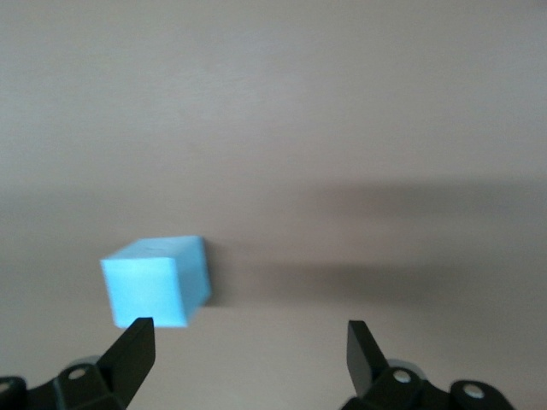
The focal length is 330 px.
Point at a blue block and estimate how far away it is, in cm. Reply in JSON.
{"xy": [156, 278], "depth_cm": 24.4}
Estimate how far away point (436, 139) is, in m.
0.262
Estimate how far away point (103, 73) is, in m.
0.288
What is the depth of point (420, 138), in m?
0.263
